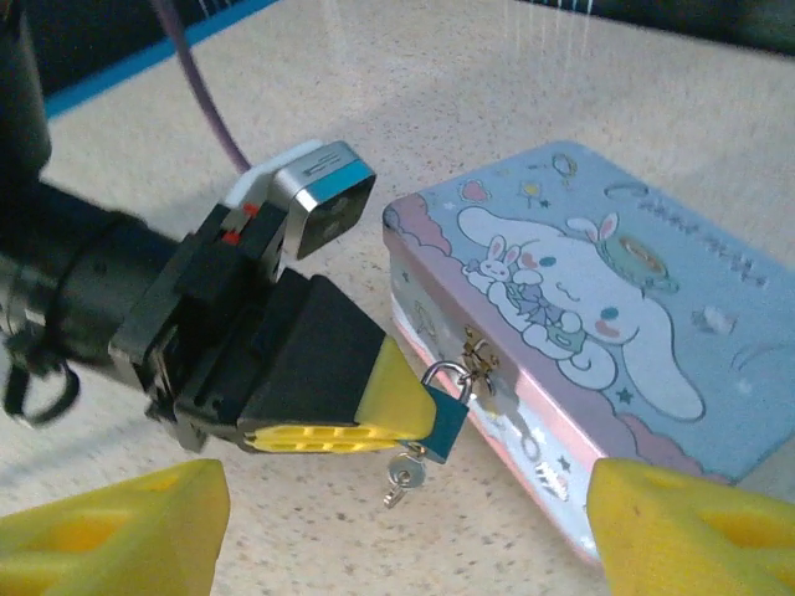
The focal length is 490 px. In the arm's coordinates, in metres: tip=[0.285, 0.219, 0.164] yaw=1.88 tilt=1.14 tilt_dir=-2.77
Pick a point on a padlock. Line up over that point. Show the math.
Padlock: pixel (435, 447)
Where the gripper would land: below the picture
Gap right in the picture ≈ 0.000 m
Gap up in the picture ≈ 0.041 m
Picture right, in the arm's axes = (cos(yaw), sin(yaw)) = (cos(1.88), sin(1.88)) = (-0.304, 0.953)
Picture up, in the arm's axes = (-sin(yaw), cos(yaw)) = (-0.953, -0.304)
Move = gap right × picture right + gap up × picture up = 0.000 × (-0.304, 0.953) + 0.041 × (-0.953, -0.304) = (-0.039, -0.012) m
Goal = tip + move = (0.285, 0.219) + (-0.039, -0.012) = (0.246, 0.207) m
Distance to move = √((-0.039)² + (-0.012)²) = 0.041 m
Already lined up (within 0.02 m)? 0.041 ≥ 0.02, so no
